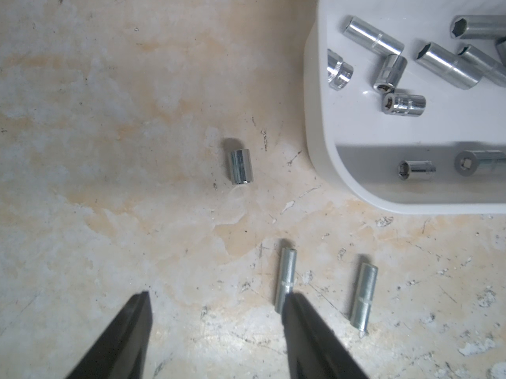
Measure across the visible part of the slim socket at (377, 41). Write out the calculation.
Actual size ≈ 5.0 cm
Edges: (347, 24), (399, 54)
Size in pixels = sqrt((399 - 347)^2 + (54 - 24)^2) = 60 px
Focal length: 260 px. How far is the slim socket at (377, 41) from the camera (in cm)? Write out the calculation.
Distance = focal length * actual size / size in pixels = 260 * 5.0 / 60 = 21.7 cm
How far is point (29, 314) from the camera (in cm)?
20.6
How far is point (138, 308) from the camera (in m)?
0.08
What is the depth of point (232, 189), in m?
0.22
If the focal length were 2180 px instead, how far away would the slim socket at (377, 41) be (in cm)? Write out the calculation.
Distance = focal length * actual size / size in pixels = 2180 * 5.0 / 60 = 181.7 cm
